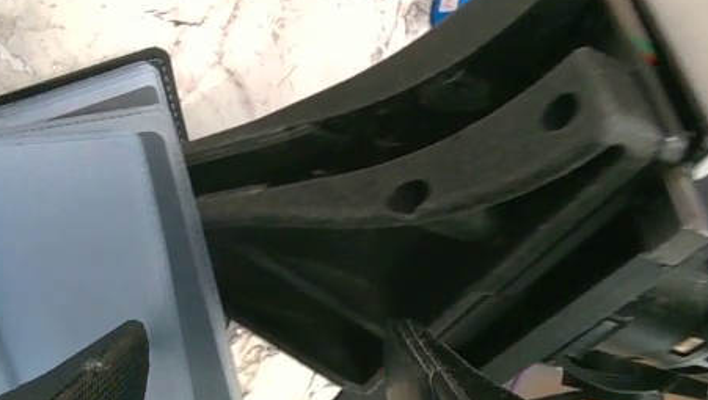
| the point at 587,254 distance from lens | 5.6 inches |
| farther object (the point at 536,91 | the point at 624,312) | the point at 624,312 |
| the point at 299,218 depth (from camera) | 5.8 inches |
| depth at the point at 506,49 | 6.0 inches |
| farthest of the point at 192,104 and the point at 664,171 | the point at 192,104 |
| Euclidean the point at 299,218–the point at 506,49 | 2.3 inches |
